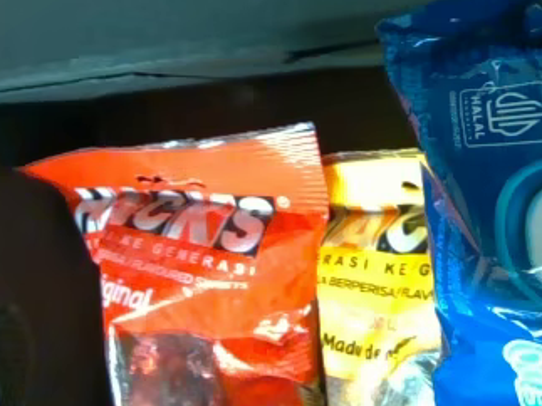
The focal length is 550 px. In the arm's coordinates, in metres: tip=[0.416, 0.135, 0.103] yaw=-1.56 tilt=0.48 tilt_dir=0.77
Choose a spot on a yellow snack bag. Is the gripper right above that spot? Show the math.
Yellow snack bag: at (373, 270)
Where the gripper would land: (363, 249)
Offset right in the picture ≈ 0.003 m
Offset up in the picture ≈ -0.005 m
Picture right, in the arm's axes = (cos(yaw), sin(yaw)) = (cos(-1.56), sin(-1.56)) = (0.011, -1.000)
Picture up, in the arm's axes = (-sin(yaw), cos(yaw)) = (1.000, 0.011)
Move = offset right * picture right + offset up * picture up = 0.003 * (0.011, -1.000) + (-0.005) * (1.000, 0.011) = (-0.005, -0.003) m
Goal = tip + move = (0.416, 0.135) + (-0.005, -0.003) = (0.411, 0.132) m
Length of the move = sqrt((-0.005)^2 + (-0.003)^2) = 0.006 m
Lined up (within 0.02 m)? 0.006 < 0.02, so yes
